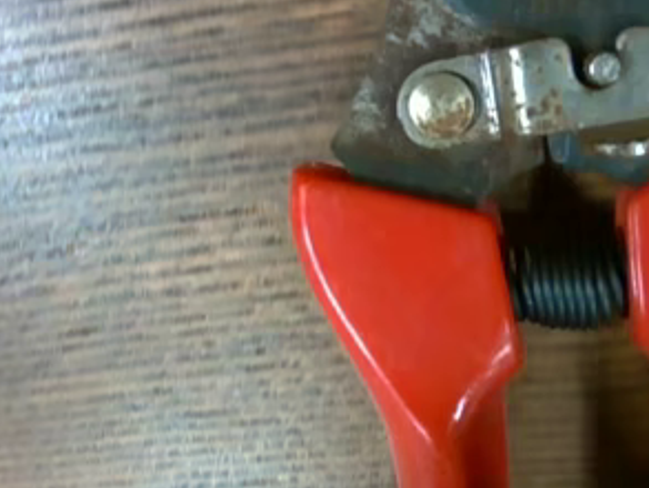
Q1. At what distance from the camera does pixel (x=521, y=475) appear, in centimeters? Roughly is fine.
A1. That's 9 centimeters.

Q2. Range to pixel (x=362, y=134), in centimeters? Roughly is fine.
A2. Its depth is about 7 centimeters.

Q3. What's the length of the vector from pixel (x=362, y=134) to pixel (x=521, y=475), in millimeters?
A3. That's roughly 51 millimeters.

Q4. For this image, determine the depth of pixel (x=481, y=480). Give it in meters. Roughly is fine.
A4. I'd say 0.07 meters.

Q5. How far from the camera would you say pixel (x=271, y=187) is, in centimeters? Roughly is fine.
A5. Pixel (x=271, y=187) sits about 9 centimeters away.

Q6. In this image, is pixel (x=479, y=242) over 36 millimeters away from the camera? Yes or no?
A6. yes

